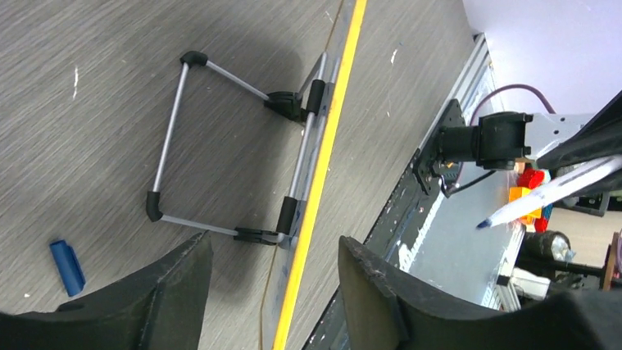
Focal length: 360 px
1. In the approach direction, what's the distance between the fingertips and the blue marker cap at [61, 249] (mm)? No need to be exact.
55 millimetres or so.
